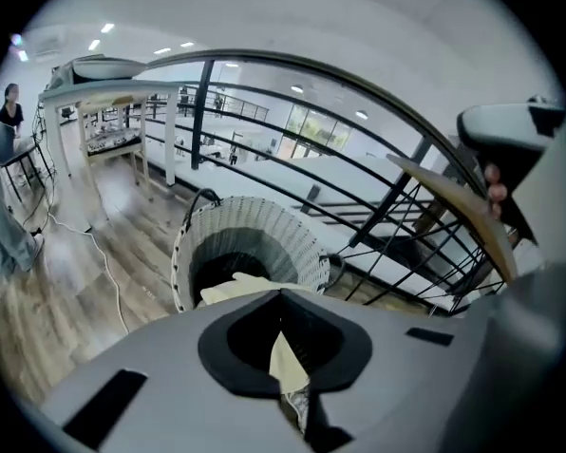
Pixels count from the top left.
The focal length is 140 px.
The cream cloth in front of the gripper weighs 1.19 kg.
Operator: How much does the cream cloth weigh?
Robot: 1.19 kg
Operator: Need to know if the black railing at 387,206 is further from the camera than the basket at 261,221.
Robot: yes
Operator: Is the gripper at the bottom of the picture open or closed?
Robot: Closed or nearly closed
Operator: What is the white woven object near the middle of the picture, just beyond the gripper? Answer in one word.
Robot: Basket
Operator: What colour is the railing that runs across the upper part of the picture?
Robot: The railing is black.
